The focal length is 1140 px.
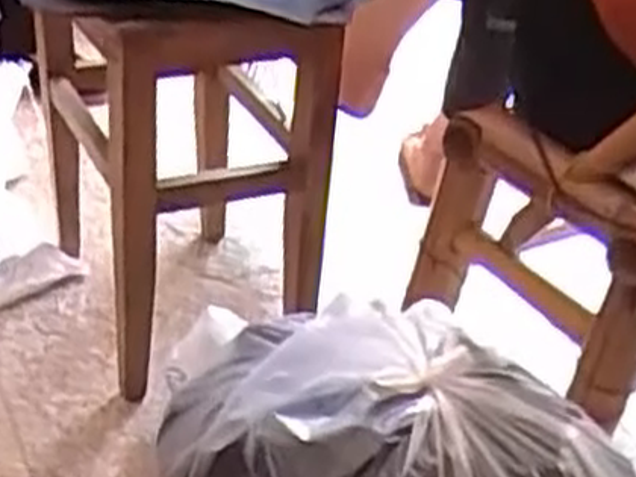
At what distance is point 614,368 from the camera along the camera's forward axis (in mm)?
1107

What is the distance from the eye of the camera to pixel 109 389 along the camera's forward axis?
1177 millimetres

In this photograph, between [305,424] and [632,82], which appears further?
[632,82]

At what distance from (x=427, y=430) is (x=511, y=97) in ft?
1.86

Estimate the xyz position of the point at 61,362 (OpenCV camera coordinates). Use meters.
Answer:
(-0.278, 0.134, 1.215)

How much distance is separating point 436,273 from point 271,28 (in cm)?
41.5

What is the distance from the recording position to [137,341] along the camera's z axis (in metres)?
1.15

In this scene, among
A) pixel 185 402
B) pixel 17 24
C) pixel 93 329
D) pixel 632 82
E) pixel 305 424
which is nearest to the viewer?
pixel 305 424

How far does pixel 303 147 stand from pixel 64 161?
1.050ft

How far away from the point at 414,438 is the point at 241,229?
26.39 inches

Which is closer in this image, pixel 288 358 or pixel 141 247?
pixel 288 358

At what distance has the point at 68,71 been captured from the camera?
1.19 metres

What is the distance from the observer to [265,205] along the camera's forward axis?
54.20 inches

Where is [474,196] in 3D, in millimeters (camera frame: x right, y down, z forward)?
(163, -43, 1239)

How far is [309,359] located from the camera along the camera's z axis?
824 mm

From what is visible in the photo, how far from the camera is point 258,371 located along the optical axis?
0.84 meters

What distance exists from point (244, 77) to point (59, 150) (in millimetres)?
220

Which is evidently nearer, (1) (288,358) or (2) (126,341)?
(1) (288,358)

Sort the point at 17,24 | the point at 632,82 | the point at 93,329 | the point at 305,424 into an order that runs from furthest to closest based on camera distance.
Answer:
the point at 17,24
the point at 93,329
the point at 632,82
the point at 305,424

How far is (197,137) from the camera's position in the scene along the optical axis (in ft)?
4.35

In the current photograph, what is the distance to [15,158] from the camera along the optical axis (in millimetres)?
1414

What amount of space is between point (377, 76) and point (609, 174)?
0.56 m

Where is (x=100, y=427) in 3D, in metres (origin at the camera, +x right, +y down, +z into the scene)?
(-0.219, 0.192, 1.135)
